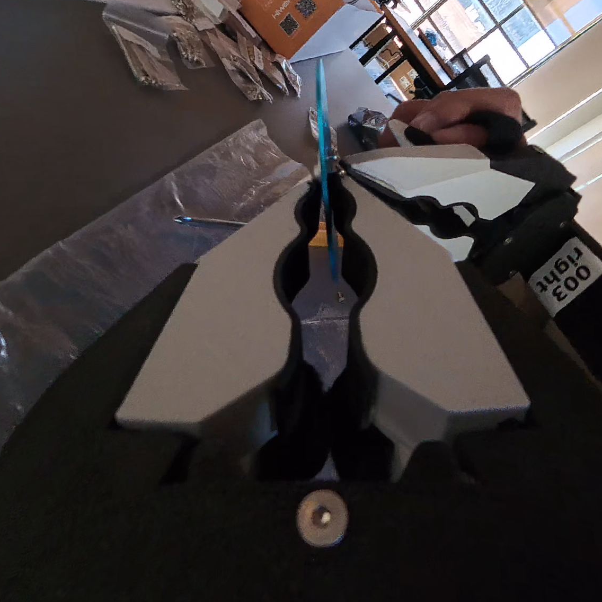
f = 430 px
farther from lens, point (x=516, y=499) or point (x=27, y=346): point (x=27, y=346)
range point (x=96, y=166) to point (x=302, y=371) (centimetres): 13
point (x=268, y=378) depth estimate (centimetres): 7
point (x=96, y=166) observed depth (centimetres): 18
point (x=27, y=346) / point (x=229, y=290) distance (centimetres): 8
